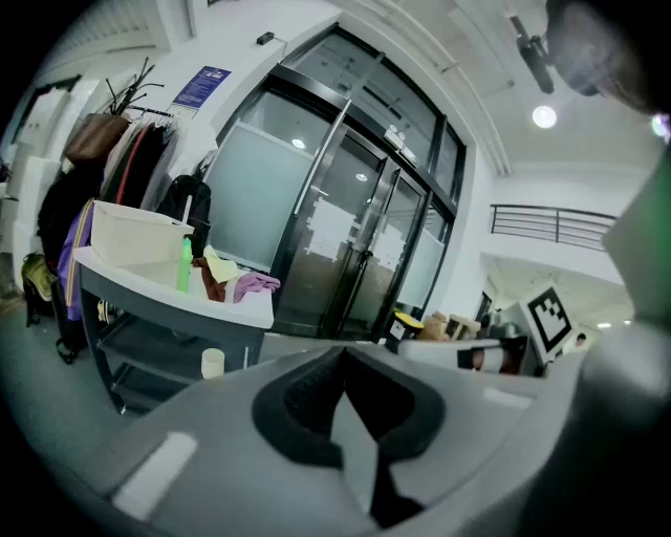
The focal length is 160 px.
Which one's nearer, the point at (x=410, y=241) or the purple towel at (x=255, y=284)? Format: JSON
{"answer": "purple towel at (x=255, y=284)"}

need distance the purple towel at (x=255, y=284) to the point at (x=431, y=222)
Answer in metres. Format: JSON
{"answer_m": 2.8}

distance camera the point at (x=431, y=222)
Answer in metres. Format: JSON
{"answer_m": 2.5}

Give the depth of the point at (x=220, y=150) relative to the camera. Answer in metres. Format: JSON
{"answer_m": 1.0}

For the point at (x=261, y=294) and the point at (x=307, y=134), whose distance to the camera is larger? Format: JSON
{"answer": "point at (x=307, y=134)"}

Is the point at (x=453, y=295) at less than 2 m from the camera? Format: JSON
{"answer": false}

